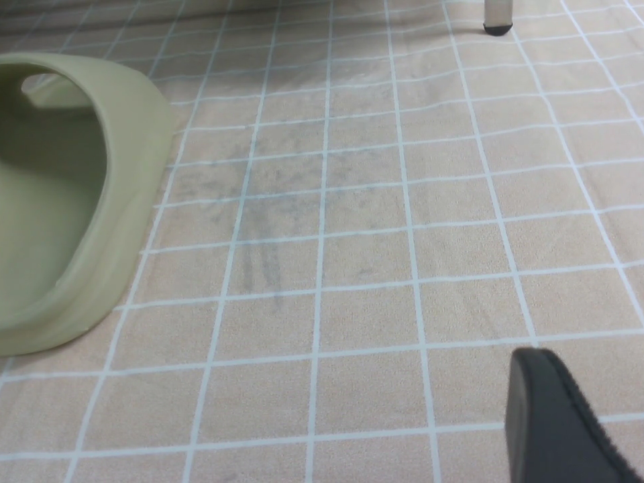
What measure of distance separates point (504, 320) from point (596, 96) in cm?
19.9

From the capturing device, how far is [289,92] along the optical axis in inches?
17.93

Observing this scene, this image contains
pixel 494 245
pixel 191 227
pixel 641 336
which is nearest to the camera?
pixel 641 336

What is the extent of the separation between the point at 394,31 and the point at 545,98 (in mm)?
154

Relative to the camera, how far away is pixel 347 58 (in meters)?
0.476

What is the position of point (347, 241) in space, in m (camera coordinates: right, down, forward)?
(0.014, 0.000, 0.329)

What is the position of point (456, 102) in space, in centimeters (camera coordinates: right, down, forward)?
(9.0, -9.3, 40.6)

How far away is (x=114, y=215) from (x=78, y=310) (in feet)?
0.170

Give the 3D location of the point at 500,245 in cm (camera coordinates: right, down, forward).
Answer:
(9.1, 0.2, 30.6)

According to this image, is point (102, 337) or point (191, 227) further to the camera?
point (191, 227)

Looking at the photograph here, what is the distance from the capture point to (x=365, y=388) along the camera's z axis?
26.0 centimetres

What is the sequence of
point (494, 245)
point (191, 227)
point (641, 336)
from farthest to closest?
point (191, 227)
point (494, 245)
point (641, 336)

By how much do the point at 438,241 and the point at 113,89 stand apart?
7.79 inches

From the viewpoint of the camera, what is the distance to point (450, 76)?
1.408ft

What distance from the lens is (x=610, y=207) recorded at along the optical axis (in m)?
0.312

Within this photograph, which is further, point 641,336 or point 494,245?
point 494,245

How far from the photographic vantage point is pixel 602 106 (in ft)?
1.244

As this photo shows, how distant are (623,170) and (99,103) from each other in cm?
28.6

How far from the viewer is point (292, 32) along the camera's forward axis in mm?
526

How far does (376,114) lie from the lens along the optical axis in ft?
1.353

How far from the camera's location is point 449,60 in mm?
446

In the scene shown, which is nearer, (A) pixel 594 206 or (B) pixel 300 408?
(B) pixel 300 408

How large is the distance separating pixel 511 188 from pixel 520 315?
0.299 feet
